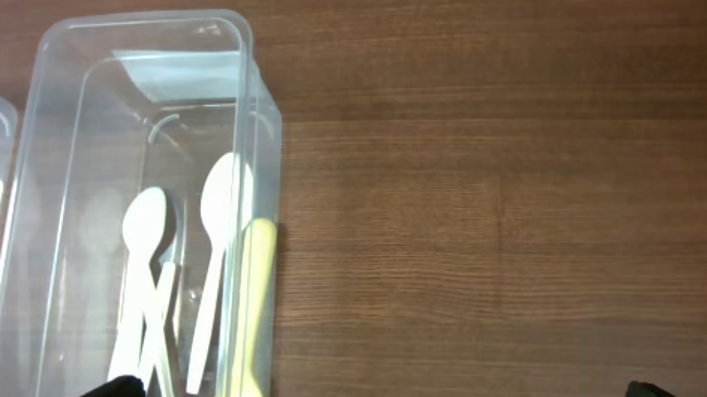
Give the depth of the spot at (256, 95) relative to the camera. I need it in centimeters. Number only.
30.0
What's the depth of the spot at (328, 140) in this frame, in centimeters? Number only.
37.1
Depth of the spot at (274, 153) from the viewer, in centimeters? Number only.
35.6
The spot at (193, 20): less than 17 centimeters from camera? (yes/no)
No
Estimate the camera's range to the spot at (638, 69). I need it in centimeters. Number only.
35.1
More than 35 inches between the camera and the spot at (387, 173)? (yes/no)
No
